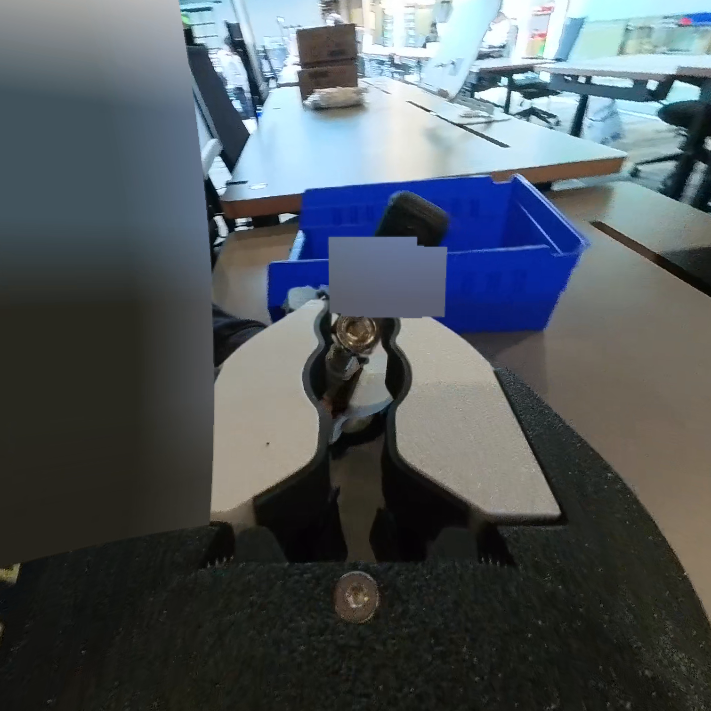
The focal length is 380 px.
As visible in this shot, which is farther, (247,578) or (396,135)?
(396,135)

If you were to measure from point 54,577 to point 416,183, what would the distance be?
0.520 meters

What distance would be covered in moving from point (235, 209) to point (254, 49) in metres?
1.108

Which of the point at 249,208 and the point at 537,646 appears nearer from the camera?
the point at 537,646

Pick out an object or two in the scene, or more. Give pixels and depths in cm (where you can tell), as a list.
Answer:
- bolt shaft [340,375]: 16.0 cm
- grey-brown table [638,422]: 30.2 cm
- blue plastic bin [506,275]: 34.4 cm
- nut [355,331]

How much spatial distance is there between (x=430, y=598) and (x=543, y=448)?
1.49 inches

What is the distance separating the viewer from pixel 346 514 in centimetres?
26.8

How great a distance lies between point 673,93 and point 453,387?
3.865m

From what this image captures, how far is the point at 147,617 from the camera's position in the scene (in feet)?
0.159

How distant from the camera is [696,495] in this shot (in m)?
0.255

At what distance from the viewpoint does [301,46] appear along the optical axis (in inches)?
65.76

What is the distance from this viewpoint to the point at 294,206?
66.1 centimetres

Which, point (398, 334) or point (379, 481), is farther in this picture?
point (379, 481)

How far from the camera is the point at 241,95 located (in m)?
2.949

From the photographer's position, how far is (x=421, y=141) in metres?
0.909

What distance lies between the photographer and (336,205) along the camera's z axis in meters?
0.502

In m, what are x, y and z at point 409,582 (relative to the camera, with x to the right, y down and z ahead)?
(0.007, 0.029, 0.051)

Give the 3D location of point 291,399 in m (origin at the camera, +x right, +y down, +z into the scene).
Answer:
(-0.014, 0.009, 0.085)
